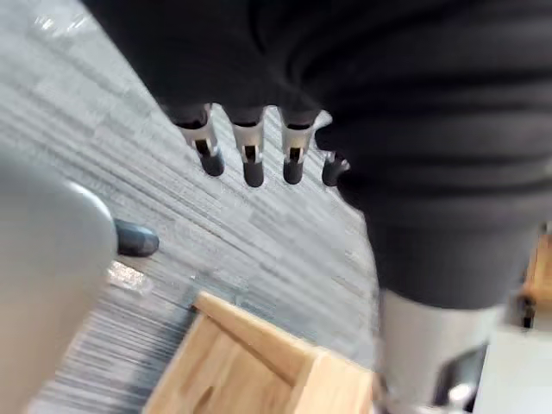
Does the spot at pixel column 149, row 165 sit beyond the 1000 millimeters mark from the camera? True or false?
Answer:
false
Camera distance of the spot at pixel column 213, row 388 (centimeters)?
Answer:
Roughly 45.5 centimeters.
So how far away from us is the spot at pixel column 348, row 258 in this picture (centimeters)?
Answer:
95.4 centimeters, roughly.
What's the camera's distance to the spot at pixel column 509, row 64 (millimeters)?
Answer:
Somewhere near 39 millimeters.
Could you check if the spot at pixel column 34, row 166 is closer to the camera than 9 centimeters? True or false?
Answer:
false
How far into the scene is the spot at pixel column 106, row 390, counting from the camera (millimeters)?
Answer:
It's about 550 millimeters away.
